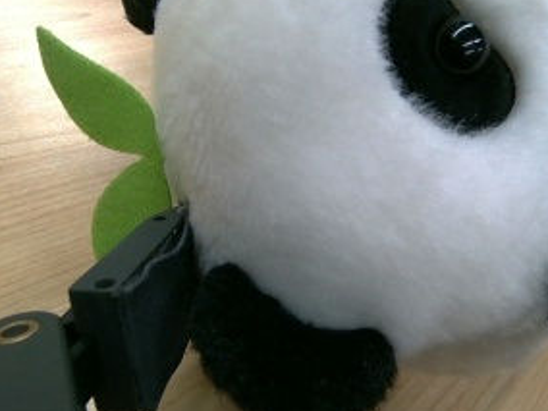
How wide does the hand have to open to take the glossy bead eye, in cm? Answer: Around 1.0 cm, I'd say.
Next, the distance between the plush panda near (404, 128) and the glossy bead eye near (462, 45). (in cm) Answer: Roughly 2.0 cm in a straight line.
